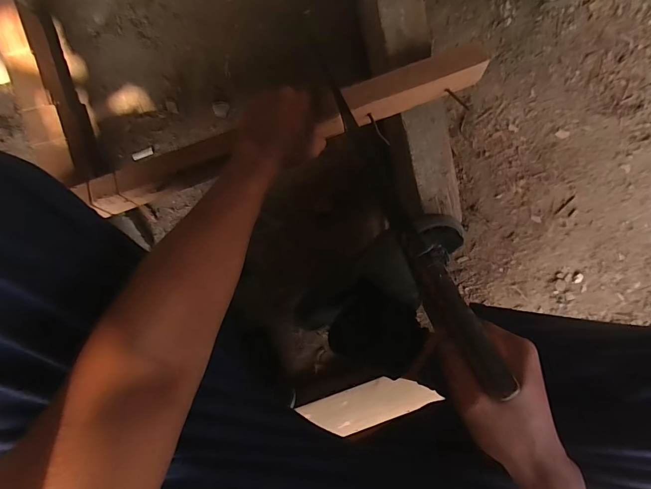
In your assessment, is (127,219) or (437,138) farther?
(127,219)

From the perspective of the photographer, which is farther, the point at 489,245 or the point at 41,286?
the point at 489,245

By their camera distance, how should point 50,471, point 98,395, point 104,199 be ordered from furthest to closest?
point 104,199 → point 98,395 → point 50,471

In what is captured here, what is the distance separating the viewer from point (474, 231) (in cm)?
57.4

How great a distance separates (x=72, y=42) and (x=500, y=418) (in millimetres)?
667

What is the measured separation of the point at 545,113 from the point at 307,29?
0.393 metres

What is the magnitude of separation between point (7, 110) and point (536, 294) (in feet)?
2.781

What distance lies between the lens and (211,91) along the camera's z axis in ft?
1.692

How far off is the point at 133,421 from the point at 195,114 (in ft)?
1.509

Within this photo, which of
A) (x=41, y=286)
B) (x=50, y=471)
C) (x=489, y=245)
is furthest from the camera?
(x=489, y=245)

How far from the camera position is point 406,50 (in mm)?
440

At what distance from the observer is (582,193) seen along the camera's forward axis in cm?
58.9

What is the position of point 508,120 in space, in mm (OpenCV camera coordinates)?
(288, -195, 566)

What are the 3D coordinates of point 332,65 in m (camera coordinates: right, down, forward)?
(0.010, -0.270, 0.544)

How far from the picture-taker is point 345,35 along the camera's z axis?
0.531 metres

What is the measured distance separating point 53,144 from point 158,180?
157mm

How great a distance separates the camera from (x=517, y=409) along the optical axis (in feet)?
0.766

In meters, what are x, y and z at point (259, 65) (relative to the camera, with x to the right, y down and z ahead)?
(-0.097, -0.264, 0.530)

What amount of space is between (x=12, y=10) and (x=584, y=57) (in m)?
0.790

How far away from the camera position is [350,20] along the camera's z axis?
525 mm

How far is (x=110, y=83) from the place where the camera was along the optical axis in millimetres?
515

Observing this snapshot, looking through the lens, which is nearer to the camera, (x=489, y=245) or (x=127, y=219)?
(x=127, y=219)

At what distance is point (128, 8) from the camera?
50.3 centimetres
